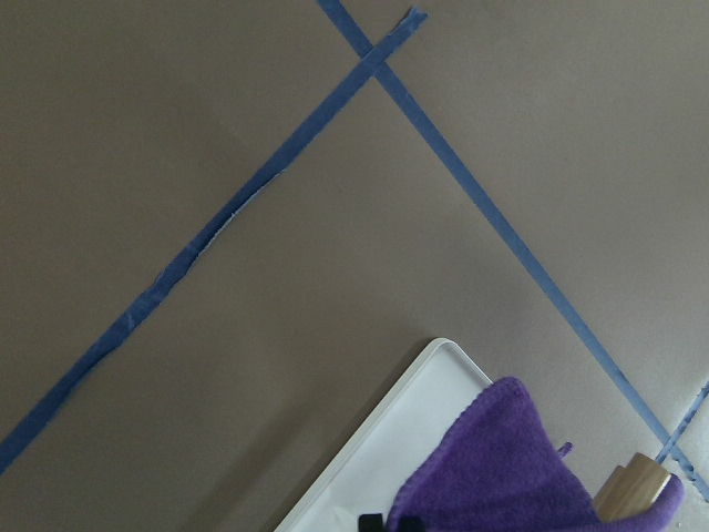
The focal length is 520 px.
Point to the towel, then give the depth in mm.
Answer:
[499, 467], 205 mm

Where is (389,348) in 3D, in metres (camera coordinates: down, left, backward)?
(0.048, -0.021, -0.310)

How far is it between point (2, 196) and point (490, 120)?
0.258 m

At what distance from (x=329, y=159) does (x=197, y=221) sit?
7.6 cm

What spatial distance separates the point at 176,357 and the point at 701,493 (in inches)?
19.34

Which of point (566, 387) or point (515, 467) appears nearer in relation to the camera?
point (515, 467)

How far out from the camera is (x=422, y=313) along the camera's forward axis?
316 millimetres

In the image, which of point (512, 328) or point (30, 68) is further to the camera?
point (512, 328)

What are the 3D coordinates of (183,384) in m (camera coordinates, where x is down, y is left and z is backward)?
(0.059, 0.088, -0.263)

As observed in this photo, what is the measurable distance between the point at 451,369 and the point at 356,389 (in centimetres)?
6.6

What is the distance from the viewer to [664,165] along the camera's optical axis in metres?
0.382

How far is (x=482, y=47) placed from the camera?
11.91 inches

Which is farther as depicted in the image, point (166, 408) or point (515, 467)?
point (166, 408)

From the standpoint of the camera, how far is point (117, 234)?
0.786ft

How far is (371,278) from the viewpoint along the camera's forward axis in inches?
11.72

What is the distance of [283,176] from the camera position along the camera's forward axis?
0.267 metres

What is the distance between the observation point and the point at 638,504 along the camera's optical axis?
0.212 m

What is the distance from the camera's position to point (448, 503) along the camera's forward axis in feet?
0.613
